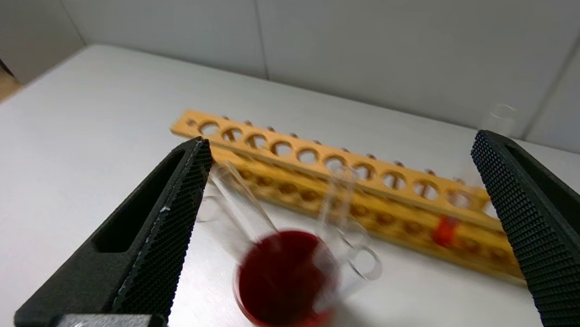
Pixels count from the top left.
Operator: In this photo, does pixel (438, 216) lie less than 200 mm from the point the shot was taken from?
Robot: no
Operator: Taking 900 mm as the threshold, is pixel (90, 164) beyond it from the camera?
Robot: no
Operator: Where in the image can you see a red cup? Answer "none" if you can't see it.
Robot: (285, 284)
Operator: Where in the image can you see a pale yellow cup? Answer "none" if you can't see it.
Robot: none
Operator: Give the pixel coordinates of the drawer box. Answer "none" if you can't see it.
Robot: none
